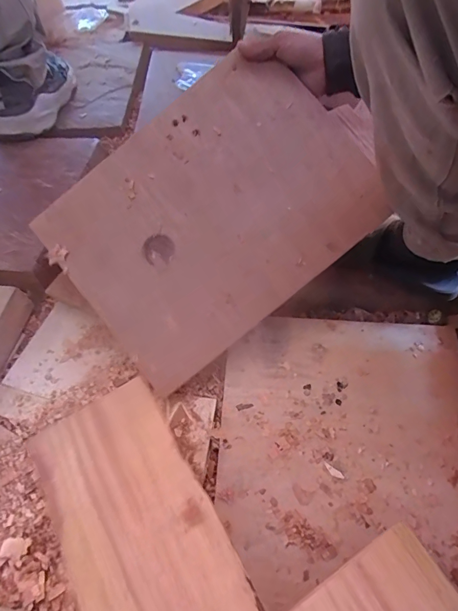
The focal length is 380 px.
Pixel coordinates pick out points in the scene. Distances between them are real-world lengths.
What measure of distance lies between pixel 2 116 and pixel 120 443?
67.1cm

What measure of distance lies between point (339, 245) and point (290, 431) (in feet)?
0.786

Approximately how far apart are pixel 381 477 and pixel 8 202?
0.695 meters

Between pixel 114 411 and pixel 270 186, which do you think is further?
pixel 270 186

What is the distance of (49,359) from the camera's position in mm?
534

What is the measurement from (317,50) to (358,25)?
0.207m

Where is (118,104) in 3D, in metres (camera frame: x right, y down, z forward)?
(-0.232, -0.421, 0.805)

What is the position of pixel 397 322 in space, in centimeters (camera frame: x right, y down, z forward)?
(24.9, 2.4, 56.4)

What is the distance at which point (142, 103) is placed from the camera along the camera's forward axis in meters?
0.800

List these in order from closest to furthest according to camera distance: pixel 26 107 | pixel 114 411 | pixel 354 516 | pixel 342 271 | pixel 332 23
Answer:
pixel 114 411 → pixel 354 516 → pixel 342 271 → pixel 26 107 → pixel 332 23

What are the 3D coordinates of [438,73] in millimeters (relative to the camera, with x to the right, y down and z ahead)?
(140, -155, 256)

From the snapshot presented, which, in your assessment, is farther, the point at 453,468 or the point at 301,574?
the point at 453,468

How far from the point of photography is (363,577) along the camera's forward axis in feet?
1.029

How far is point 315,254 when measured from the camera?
484 millimetres

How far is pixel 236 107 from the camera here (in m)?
0.492

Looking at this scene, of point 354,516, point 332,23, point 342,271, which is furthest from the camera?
point 332,23

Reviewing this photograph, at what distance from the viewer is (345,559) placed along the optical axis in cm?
40.4

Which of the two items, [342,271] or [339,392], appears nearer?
[339,392]

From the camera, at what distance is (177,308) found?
0.502 metres

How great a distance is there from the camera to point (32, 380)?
0.516 meters

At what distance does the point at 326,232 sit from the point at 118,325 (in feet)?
0.973

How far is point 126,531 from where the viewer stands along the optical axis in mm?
323

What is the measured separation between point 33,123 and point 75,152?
12.5cm
